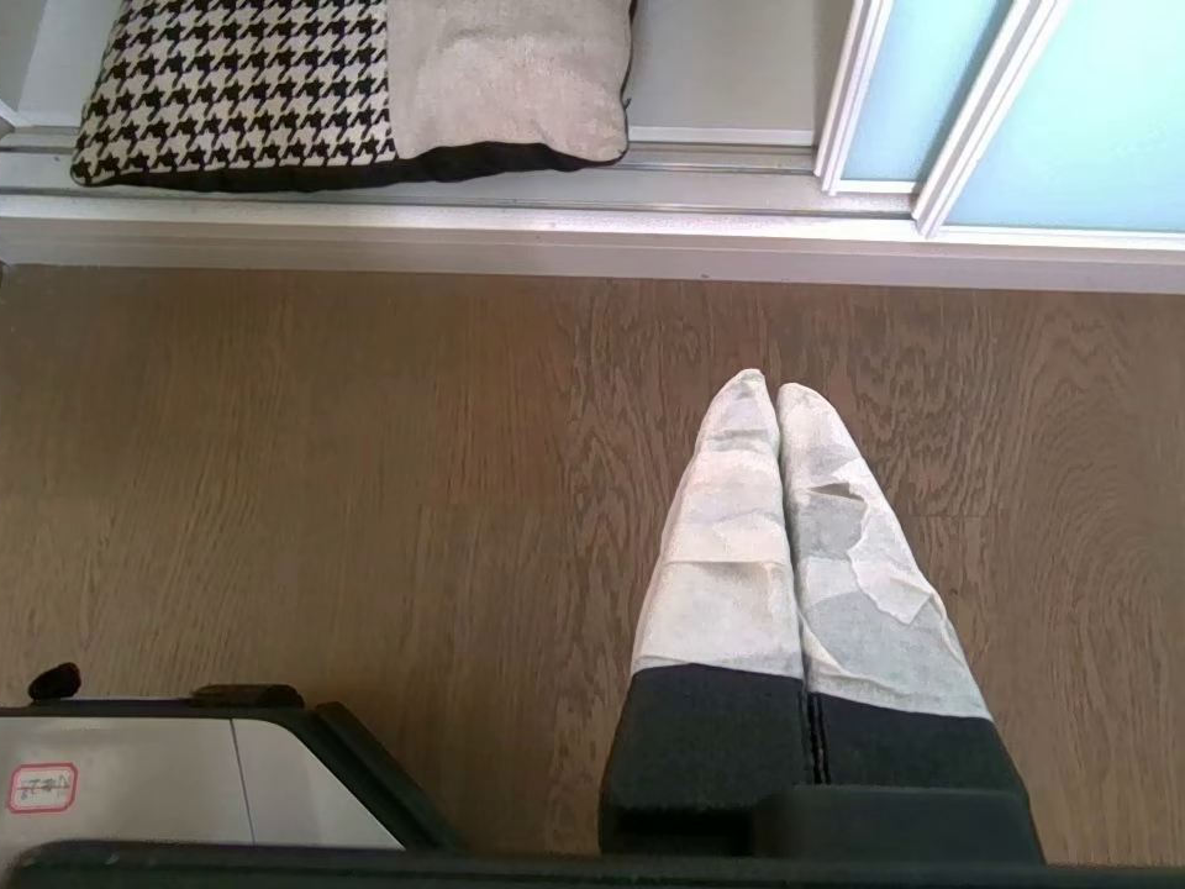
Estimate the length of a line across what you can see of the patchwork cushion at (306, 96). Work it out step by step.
True size: about 39.6 cm
Endpoints: (88, 96), (625, 96)
Size in pixels = 625 - 88 = 537 px
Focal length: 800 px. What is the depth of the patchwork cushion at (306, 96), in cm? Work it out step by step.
Depth = focal length * true size / size in pixels = 800 * 39.6 / 537 = 59.0 cm
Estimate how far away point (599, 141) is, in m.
0.56
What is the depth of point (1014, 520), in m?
0.69
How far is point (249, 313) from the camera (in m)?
0.74
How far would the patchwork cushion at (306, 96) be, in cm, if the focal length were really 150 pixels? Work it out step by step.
Depth = focal length * true size / size in pixels = 150 * 39.6 / 537 = 11.1 cm
